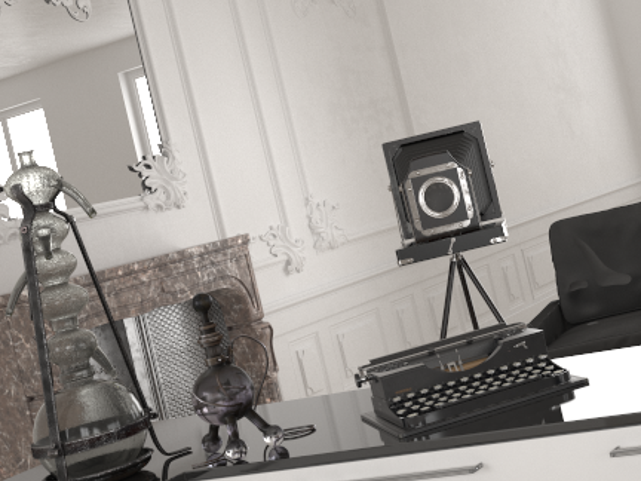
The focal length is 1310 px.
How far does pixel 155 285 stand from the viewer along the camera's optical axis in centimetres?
621

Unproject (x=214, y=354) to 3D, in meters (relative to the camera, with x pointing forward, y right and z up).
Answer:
(2.54, -0.20, -0.21)

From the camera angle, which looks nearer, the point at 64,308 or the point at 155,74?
the point at 64,308

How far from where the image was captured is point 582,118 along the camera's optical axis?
11.9m

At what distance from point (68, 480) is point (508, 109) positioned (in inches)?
334

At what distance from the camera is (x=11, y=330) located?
5689mm

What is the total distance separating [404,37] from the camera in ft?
31.0

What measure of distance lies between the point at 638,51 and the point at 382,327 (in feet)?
18.8

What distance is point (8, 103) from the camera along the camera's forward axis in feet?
20.7

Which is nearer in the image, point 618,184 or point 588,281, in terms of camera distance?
point 588,281

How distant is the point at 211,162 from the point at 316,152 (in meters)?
1.05

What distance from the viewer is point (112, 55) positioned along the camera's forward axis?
6930 mm

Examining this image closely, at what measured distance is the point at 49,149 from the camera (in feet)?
21.2

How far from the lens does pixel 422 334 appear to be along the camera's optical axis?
8904 millimetres

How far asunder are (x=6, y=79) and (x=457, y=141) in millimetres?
2143

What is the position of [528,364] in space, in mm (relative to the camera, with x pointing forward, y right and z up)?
(2454, 391, -233)

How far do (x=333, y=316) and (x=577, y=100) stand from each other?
4753 mm

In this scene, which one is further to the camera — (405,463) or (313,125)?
(313,125)

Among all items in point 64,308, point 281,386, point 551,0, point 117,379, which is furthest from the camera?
point 551,0

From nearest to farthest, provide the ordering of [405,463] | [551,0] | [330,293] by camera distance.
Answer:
[405,463] < [330,293] < [551,0]

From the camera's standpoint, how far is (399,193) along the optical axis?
6.53 m

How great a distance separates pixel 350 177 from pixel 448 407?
6.29m

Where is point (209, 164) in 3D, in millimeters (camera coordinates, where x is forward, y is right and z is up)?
(7365, -603, 426)
